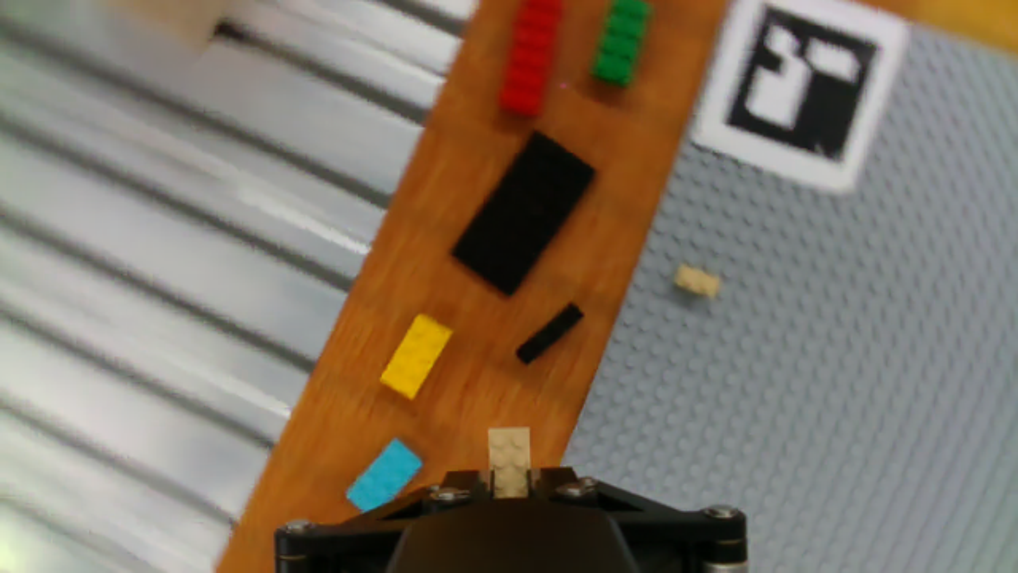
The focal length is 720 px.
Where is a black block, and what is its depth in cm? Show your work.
Position in the image: (517, 222)
Opposite edges: (480, 275), (566, 150)
Span in the image = √((566 − 480)² + (275 − 150)²) = 152 px
Physical span ≈ 6.2 cm
Distance = focal length × physical span ÷ span in the image = 720 × 6.2 ÷ 152 = 29.4 cm
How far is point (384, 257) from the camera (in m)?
0.308
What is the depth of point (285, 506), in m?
0.316
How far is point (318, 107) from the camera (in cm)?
31.0
